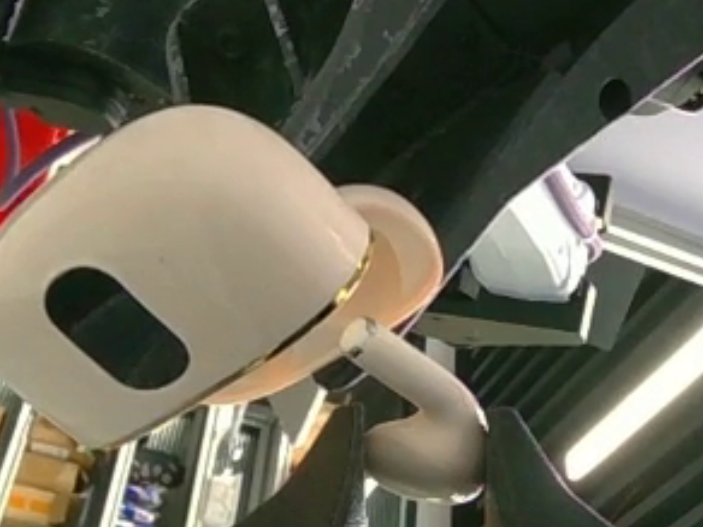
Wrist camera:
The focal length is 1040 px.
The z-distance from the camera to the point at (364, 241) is 0.130 m.
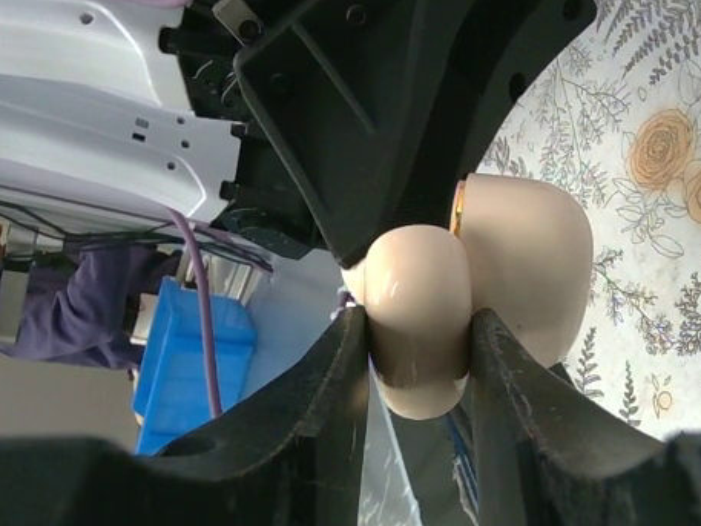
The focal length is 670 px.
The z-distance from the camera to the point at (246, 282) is 1.005 m.
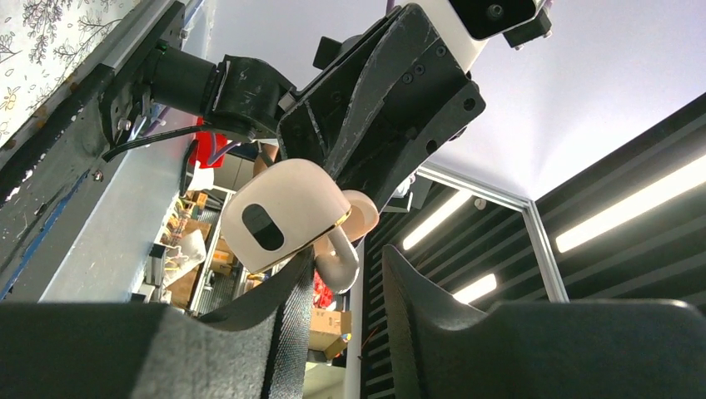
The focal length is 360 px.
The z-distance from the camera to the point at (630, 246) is 1.906 m.
